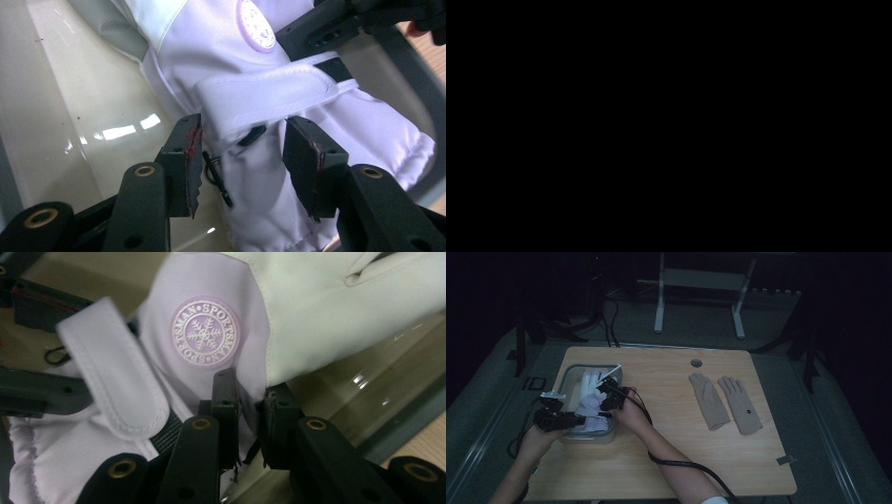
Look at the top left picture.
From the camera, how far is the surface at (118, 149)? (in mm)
157 millimetres

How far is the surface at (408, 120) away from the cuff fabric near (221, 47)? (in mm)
109 millimetres

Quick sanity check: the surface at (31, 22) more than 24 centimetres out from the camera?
no

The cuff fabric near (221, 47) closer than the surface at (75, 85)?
yes

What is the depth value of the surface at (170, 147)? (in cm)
7 centimetres

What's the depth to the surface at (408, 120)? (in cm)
12 centimetres

